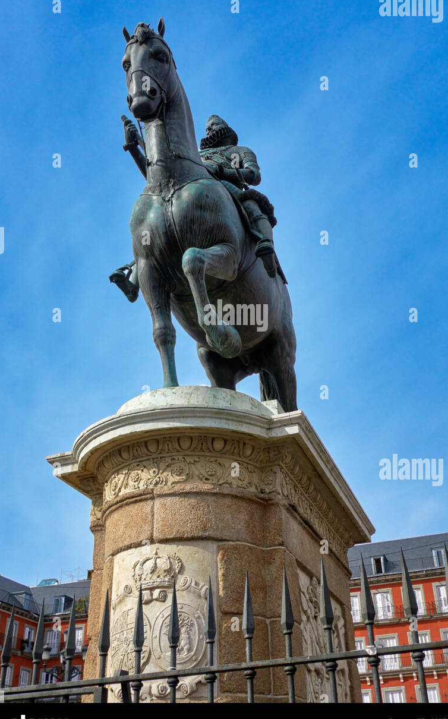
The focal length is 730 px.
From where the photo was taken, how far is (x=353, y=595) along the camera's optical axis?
40.4 m

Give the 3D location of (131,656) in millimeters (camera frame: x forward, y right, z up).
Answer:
(4780, -598, -1913)

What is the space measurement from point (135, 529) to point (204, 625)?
0.85 metres

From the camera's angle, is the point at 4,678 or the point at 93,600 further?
the point at 93,600

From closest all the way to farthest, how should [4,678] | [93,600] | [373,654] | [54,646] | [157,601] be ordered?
[373,654] < [4,678] < [157,601] < [93,600] < [54,646]

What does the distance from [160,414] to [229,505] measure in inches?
31.8

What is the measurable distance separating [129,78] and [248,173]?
1.57m

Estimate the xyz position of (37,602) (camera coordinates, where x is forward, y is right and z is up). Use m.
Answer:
(53.02, -13.29, -17.35)

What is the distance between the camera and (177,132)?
6255 millimetres

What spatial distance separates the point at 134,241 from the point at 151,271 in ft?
0.99

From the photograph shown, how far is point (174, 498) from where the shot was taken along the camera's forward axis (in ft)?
17.0

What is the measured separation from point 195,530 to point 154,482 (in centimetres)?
48

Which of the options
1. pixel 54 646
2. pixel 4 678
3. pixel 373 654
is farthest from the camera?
pixel 54 646

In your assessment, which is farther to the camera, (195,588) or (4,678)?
(195,588)

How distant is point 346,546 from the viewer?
7.66m

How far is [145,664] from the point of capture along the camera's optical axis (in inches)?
185

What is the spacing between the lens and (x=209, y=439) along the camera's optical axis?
5337mm

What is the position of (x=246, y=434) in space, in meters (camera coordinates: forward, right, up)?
(5.34, 0.17, -0.54)

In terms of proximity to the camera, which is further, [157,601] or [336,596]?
[336,596]

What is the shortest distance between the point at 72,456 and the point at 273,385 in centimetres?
219

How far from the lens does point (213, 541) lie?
507cm

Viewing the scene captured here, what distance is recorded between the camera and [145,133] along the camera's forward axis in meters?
6.28

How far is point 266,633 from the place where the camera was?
496 cm
